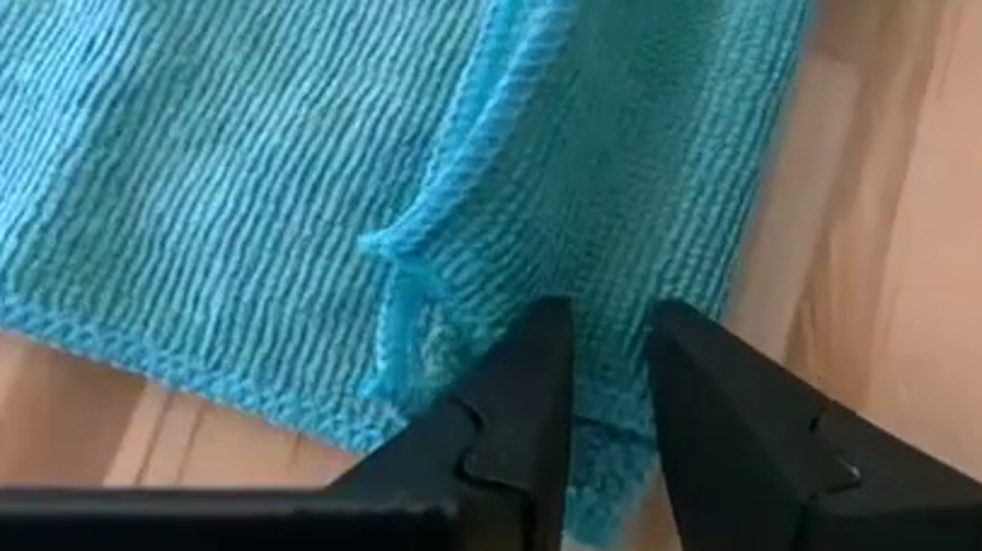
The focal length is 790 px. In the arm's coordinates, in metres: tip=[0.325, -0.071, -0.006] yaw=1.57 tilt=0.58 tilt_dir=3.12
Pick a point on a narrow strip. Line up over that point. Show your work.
Narrow strip: at (668, 76)
Going straight down, the gripper lands at: (625, 339)
Gap right in the picture ≈ 0.006 m
Gap up in the picture ≈ 0.036 m
Picture right, in the arm's axes = (cos(yaw), sin(yaw)) = (cos(1.57), sin(1.57)) = (0.001, 1.000)
Picture up, in the arm's axes = (-sin(yaw), cos(yaw)) = (-1.000, 0.001)
Move = gap right · picture right + gap up · picture up = 0.006 · (0.001, 1.000) + 0.036 · (-1.000, 0.001) = (-0.036, 0.006) m
Target = tip + move = (0.325, -0.071) + (-0.036, 0.006) = (0.289, -0.065) m
Length of the move = √((-0.036)² + 0.006²) = 0.036 m
Lined up to begin with (within 0.02 m)? 0.036 ≥ 0.02, so no
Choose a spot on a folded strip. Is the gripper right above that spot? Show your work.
Folded strip: at (596, 395)
Going straight down, the gripper lands at: (625, 339)
Gap right in the picture ≈ -0.005 m
Gap up in the picture ≈ -0.008 m
Picture right, in the arm's axes = (cos(yaw), sin(yaw)) = (cos(1.57), sin(1.57)) = (0.001, 1.000)
Picture up, in the arm's axes = (-sin(yaw), cos(yaw)) = (-1.000, 0.001)
Move = gap right · picture right + gap up · picture up = -0.005 · (0.001, 1.000) + (-0.008) · (-1.000, 0.001) = (0.008, -0.005) m
Target = tip + move = (0.325, -0.071) + (0.008, -0.005) = (0.333, -0.076) m
Length of the move = √(0.008² + (-0.005)²) = 0.009 m
Lined up (within 0.02 m)? 0.009 < 0.02, so yes
